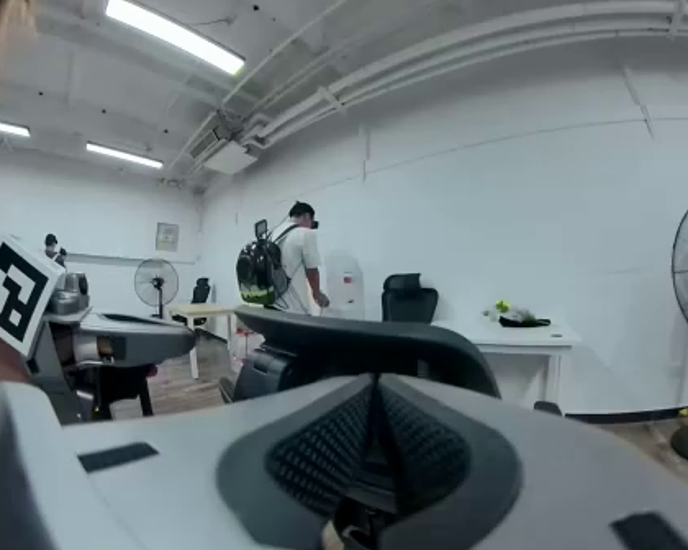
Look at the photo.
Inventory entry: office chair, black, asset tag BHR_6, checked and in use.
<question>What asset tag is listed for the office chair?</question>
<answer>The office chair's asset tag is BHR_6.</answer>
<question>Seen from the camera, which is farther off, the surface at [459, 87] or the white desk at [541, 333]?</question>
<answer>The surface at [459, 87].</answer>
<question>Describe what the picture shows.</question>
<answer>A person in a white top with a dark backpack stands near a white wall, with desks, chairs and standing fans around the room and large grey and black equipment in the foreground.</answer>
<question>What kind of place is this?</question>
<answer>It is an indoor room with white walls, strip lights and exposed pipes along the ceiling.</answer>
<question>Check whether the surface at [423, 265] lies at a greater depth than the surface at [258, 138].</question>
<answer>No.</answer>
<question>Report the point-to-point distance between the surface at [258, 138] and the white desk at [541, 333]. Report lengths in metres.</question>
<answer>3.50 meters.</answer>
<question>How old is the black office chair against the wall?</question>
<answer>Can't tell from the photo.</answer>
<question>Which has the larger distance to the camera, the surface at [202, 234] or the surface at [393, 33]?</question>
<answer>The surface at [202, 234].</answer>
